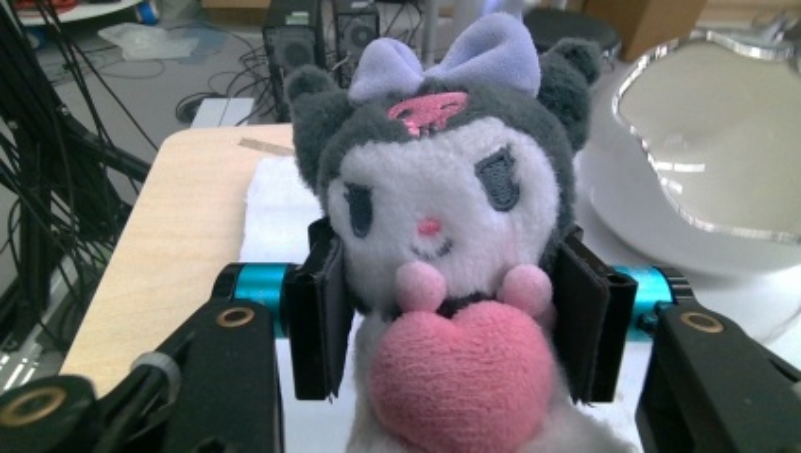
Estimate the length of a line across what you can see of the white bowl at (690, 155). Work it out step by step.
Physical size ≈ 12.7 cm
Edge pixels: (689, 38), (689, 268)
Apparent size = 268 - 38 = 230 px
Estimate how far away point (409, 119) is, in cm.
8.3
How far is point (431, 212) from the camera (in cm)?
7.7
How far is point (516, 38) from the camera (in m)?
0.092
